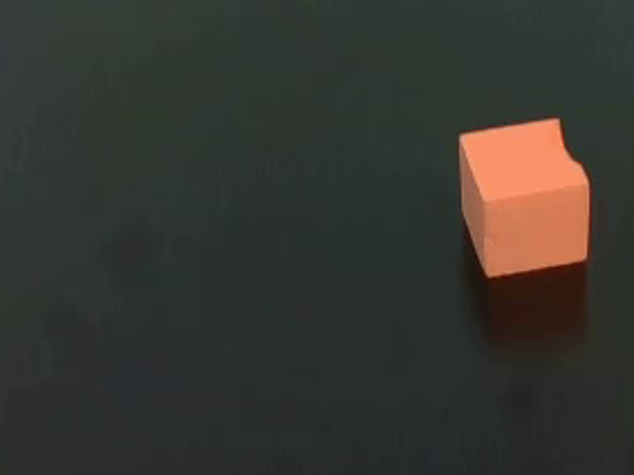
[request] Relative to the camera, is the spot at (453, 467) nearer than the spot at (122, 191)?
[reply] Yes.
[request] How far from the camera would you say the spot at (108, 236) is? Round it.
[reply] Approx. 0.49 meters.
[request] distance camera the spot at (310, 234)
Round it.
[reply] Approx. 0.48 meters.
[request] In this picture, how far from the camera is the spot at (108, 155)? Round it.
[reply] Approx. 0.53 meters.
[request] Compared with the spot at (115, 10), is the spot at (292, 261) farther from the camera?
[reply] No.
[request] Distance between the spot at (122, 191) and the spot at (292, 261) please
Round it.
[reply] Approx. 0.08 meters.
